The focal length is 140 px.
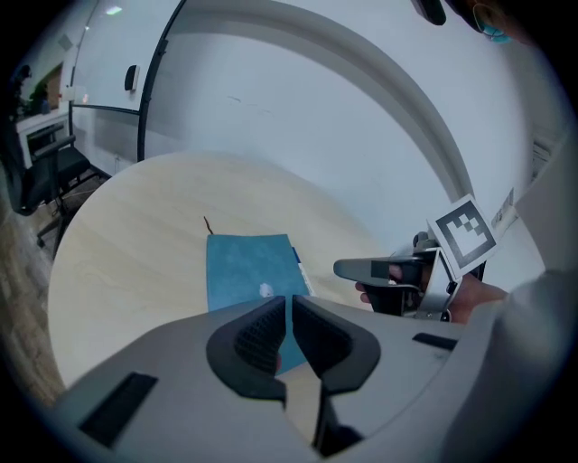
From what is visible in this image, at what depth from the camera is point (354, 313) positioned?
0.071m

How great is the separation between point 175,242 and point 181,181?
20.5 cm

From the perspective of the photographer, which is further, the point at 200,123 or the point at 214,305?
the point at 200,123

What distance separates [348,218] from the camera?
66.3 cm

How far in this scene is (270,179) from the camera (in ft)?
1.802

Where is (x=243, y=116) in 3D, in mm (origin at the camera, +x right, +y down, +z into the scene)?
(-255, -632, 608)

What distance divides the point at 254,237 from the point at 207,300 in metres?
0.138

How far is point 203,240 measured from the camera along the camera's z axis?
21.0cm

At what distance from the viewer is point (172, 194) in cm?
24.5

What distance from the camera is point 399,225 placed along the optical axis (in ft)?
3.193

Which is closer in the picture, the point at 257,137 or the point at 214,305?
the point at 214,305

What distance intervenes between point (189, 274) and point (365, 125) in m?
0.958

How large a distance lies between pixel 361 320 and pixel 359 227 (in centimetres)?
68.2

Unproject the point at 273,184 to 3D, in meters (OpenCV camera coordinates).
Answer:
(-0.063, -0.177, 0.519)

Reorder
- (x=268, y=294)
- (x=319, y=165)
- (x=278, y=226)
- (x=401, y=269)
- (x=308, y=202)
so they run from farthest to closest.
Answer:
(x=319, y=165) → (x=308, y=202) → (x=278, y=226) → (x=268, y=294) → (x=401, y=269)

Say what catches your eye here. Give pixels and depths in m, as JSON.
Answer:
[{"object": "notebook", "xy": [243, 270], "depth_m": 0.201}, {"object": "pen", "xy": [301, 269], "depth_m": 0.259}]

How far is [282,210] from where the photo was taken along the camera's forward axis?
1.332 ft

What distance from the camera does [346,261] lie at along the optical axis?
16.5 centimetres
